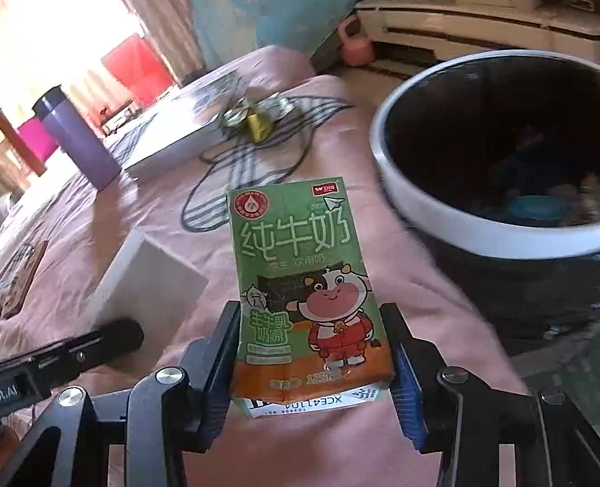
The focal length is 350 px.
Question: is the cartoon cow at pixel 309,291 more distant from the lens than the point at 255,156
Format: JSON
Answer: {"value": false}

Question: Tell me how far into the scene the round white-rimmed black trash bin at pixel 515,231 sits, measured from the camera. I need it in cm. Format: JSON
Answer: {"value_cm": 12.5}

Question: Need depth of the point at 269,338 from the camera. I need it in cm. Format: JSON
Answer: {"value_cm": 10.2}

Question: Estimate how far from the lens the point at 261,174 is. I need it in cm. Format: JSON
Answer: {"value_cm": 30.3}

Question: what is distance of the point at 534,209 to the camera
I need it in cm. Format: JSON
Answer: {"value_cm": 22.3}

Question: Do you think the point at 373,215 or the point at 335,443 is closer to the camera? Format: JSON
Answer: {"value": "point at 335,443"}

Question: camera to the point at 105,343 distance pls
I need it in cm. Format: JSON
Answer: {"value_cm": 15.4}

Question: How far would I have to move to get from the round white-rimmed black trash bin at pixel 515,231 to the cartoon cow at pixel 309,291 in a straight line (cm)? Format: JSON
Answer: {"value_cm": 9.0}

